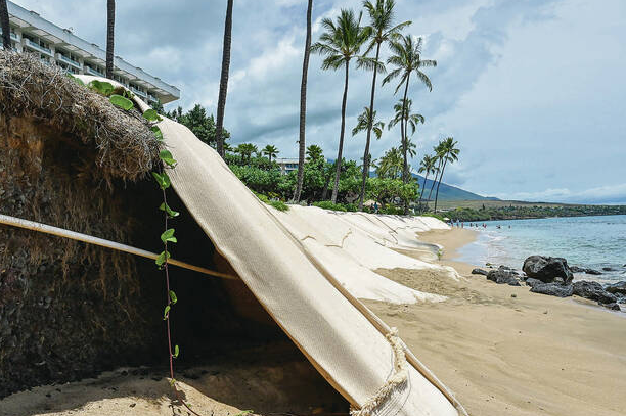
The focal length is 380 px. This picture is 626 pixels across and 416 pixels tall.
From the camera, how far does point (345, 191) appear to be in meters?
38.6

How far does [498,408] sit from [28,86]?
4.08 metres

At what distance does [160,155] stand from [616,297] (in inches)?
459

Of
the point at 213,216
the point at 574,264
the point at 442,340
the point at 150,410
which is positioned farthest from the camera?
the point at 574,264

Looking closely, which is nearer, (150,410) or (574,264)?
(150,410)

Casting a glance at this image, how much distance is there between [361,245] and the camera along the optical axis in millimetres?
10456

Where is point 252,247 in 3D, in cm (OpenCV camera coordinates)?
(-43, 28, 265)

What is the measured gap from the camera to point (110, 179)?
274 cm

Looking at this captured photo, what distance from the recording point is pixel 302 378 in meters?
3.13

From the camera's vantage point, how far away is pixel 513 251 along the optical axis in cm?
2198

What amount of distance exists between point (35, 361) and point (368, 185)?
40740mm

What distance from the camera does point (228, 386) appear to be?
9.28ft

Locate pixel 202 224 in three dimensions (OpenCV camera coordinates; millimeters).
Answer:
(-765, 117, 2615)

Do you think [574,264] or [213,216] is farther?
[574,264]

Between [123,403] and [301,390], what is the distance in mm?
1320

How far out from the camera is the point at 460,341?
15.9ft

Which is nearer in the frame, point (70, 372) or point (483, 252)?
point (70, 372)

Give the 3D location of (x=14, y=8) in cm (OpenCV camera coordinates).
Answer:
(-3225, -2151, 4263)

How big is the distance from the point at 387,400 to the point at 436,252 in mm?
16721

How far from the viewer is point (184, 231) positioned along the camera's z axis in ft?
11.3

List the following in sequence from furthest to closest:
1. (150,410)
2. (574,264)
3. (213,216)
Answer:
(574,264), (213,216), (150,410)

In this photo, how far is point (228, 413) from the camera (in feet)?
8.10

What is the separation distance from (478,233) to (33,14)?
55508 millimetres
